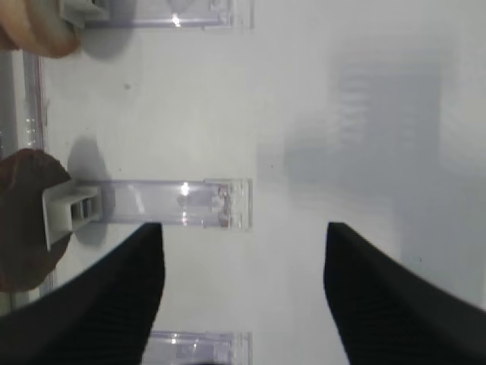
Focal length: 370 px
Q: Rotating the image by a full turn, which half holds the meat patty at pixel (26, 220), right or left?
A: Left.
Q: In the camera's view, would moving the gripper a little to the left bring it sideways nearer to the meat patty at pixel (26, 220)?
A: Yes.
